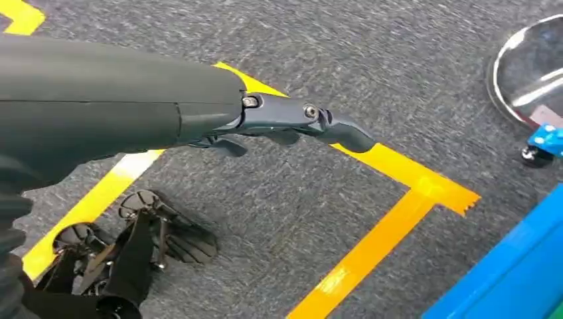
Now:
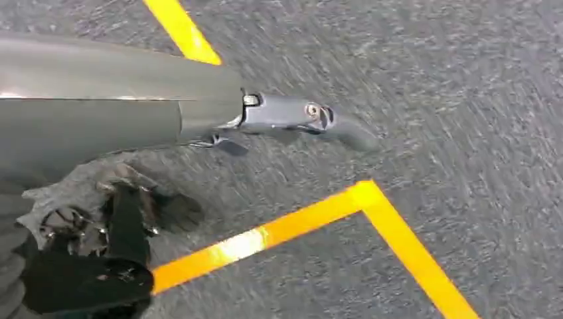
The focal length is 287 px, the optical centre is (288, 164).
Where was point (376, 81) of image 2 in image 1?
[428, 141]
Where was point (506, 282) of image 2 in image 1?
out of view
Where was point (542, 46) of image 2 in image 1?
out of view
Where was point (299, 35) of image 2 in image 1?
[351, 83]
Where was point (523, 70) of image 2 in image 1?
out of view
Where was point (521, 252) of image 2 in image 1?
out of view
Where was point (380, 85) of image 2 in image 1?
[432, 146]
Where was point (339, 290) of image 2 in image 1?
out of view
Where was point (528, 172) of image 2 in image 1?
out of view
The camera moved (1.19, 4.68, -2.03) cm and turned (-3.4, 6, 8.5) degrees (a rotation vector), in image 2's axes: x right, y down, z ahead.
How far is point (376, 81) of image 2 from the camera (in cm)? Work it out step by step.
In image 1: (428, 141)
Lens distortion: small
With the camera's turn undone = (428, 141) rotated by (3.4, -6, -8.5) degrees = (388, 108)
Disparity in y = 108 - 81 = 27 px
Pixels from centre = 108 - 164 = -56 px
Depth = (focal length · move down - pixels from centre · move ahead) / disparity = (287 · 4.68 - (-56) · (-2.03)) / 27 = (1343.16 - 113.68) / 27 = 1229.48 / 27 = 45.5 cm
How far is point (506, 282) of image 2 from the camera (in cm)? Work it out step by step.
In image 1: out of view, so can't triangulate
Estimated depth ≈ 47.3 cm
